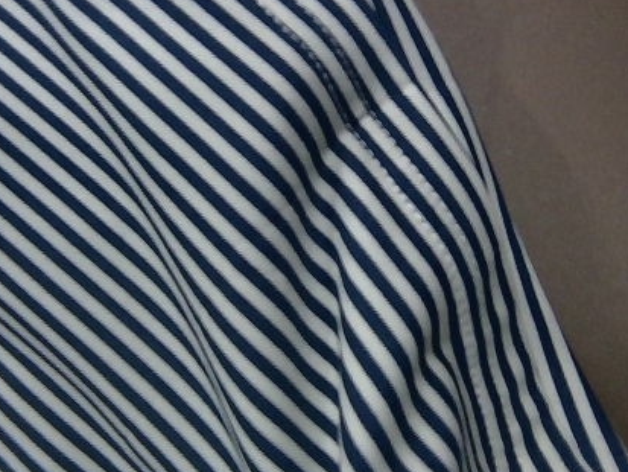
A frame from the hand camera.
Give the depth of point (461, 159) relative to the camera.
roughly 18.7 cm
Could you estimate how far point (116, 206) is from the camera?
roughly 19.3 cm
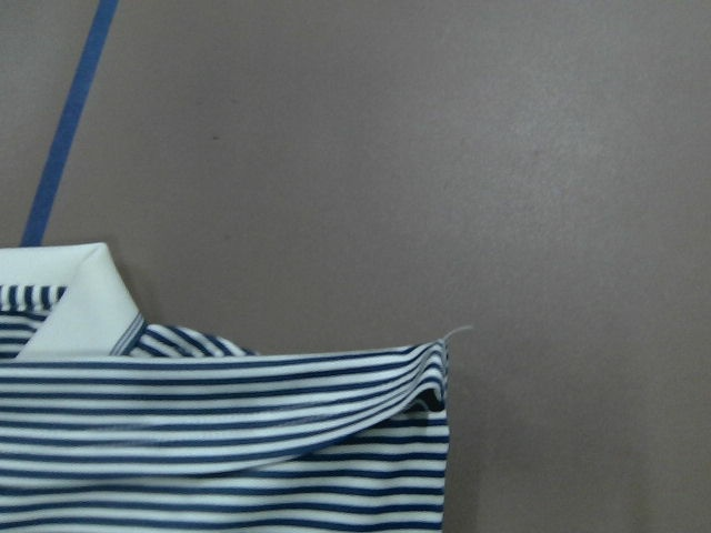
Give the depth of point (408, 390) relative to the camera.
roughly 19.9 cm
Could you estimate how far point (632, 199) is from the camera?
roughly 23.0 cm
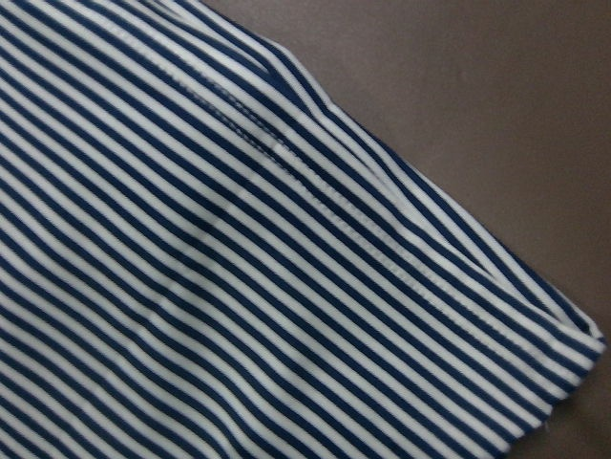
Give the depth of point (113, 17) relative to the camera.
roughly 16.1 cm
Could you estimate how far point (335, 51) is from the camera?
roughly 16.2 cm
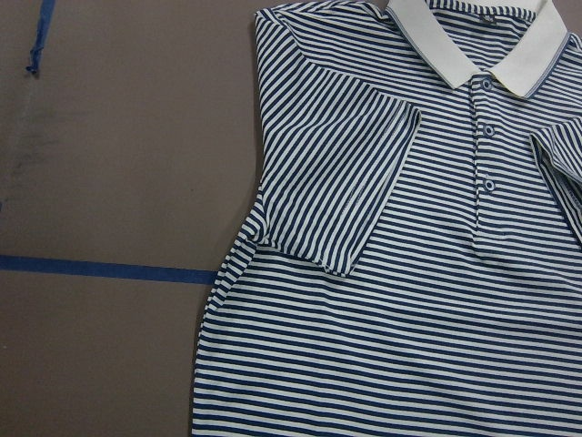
Give the depth of point (72, 409) relative to the camera.
roughly 27.1 cm
Could you estimate how far point (201, 284) is from the camera?
roughly 30.7 cm
